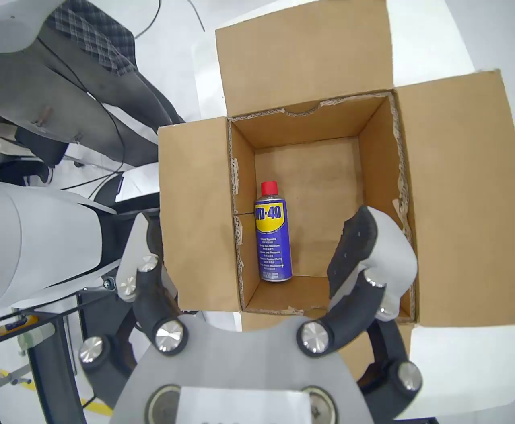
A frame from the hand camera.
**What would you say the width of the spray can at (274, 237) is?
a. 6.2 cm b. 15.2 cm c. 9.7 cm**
a.

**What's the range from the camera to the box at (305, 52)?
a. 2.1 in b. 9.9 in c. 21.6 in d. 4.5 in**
b.

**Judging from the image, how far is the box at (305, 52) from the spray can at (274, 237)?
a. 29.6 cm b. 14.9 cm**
a.

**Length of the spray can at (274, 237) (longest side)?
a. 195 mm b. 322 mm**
a.

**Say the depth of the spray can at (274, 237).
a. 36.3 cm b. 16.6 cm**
a.

